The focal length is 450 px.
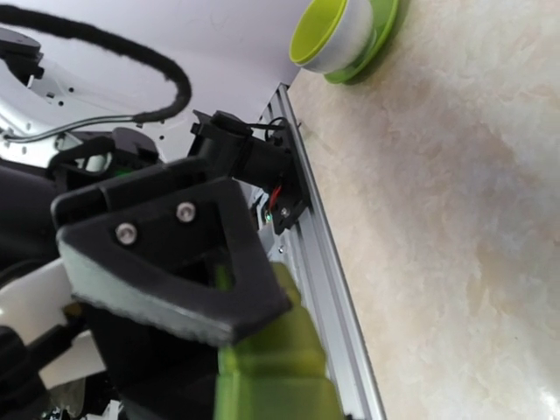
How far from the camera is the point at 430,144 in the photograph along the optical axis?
369mm

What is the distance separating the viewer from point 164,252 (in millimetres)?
136

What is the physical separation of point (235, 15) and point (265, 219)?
12.97 inches

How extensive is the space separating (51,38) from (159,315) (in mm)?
700

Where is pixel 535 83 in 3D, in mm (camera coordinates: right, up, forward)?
(184, 90, 282)

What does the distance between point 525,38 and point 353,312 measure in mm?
267

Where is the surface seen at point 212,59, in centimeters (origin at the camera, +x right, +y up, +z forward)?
(-10.7, 25.4, 72.4)

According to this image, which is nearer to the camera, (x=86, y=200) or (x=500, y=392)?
(x=86, y=200)

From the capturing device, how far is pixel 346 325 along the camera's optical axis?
391 mm

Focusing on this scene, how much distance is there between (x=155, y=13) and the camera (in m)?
0.653

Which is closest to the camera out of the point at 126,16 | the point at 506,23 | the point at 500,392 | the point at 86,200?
the point at 86,200

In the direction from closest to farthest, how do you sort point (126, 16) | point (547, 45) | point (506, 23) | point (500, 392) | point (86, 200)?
point (86, 200)
point (500, 392)
point (547, 45)
point (506, 23)
point (126, 16)

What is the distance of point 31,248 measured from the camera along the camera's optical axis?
194 mm

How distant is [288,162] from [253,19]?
26.3 cm

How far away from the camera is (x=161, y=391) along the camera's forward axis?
155 mm

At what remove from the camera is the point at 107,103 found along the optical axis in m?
0.474

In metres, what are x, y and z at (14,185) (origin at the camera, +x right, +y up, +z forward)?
(-0.128, 0.012, 0.200)

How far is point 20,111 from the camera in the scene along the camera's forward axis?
0.310m

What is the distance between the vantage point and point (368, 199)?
425 millimetres

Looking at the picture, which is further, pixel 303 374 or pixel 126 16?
pixel 126 16

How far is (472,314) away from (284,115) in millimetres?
488

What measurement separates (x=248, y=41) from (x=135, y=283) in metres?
0.667

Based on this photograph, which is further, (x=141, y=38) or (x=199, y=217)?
(x=141, y=38)
